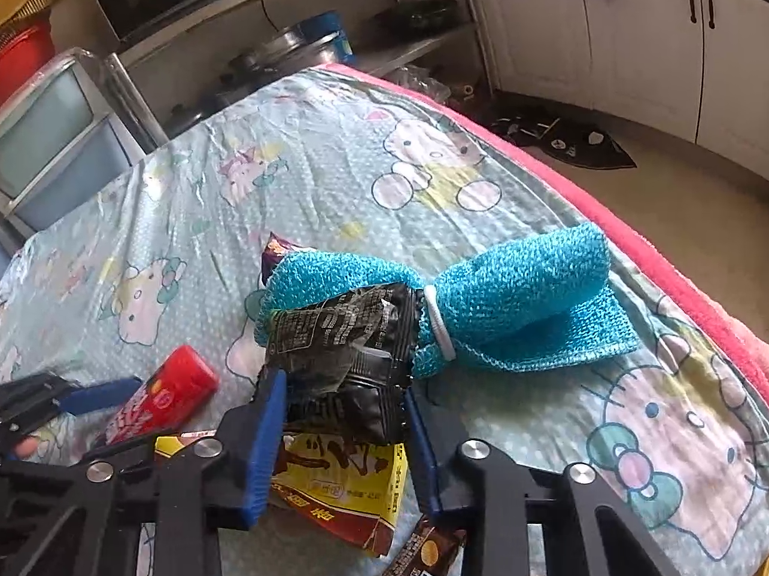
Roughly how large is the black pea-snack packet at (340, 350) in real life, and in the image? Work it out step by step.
Real span ≈ 4.7 cm
Opposite edges: (329, 433), (349, 291)
Span in the image = sqrt((349 - 329)^2 + (433 - 291)^2) = 143 px
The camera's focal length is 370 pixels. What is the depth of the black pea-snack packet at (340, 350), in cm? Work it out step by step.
Depth = focal length * real span / span in the image = 370 * 4.7 / 143 = 12.2 cm
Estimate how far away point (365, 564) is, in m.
0.111
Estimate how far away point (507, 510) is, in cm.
5.5
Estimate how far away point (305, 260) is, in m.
0.155
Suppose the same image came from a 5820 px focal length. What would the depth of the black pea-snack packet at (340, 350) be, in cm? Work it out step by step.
Depth = focal length * real span / span in the image = 5820 * 4.7 / 143 = 191.3 cm
